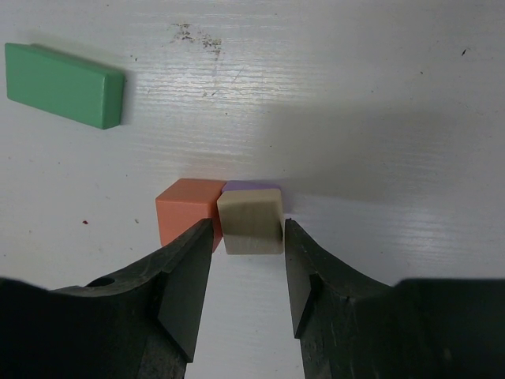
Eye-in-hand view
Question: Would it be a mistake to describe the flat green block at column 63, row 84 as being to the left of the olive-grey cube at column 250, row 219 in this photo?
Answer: no

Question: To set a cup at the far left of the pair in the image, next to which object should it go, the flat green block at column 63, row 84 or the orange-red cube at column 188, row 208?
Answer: the flat green block

